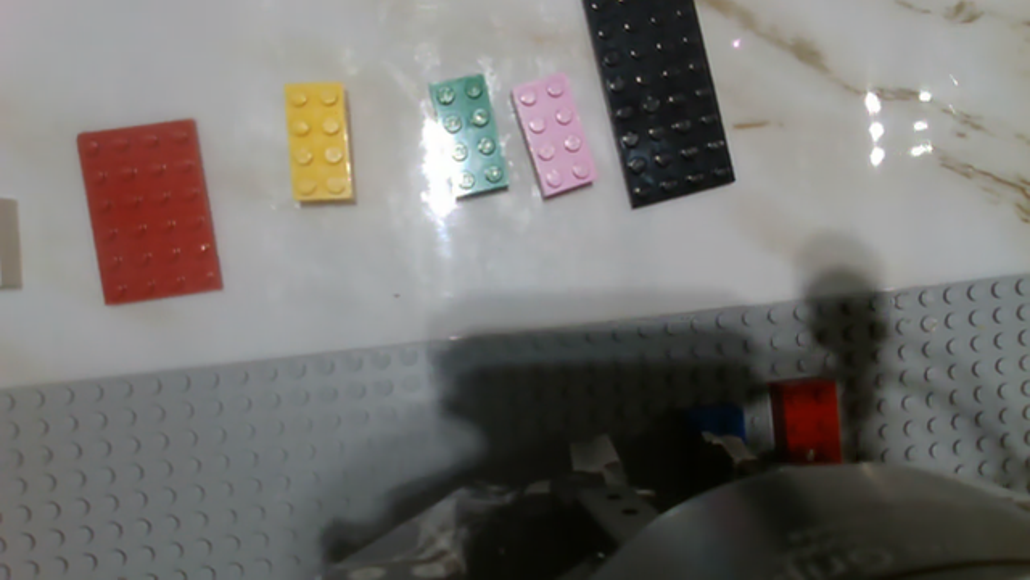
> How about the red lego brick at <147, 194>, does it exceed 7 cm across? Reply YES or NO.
NO
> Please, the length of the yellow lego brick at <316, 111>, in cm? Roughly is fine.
about 3 cm
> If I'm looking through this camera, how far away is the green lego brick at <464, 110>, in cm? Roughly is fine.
about 21 cm
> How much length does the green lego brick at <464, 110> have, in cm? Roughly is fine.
about 3 cm
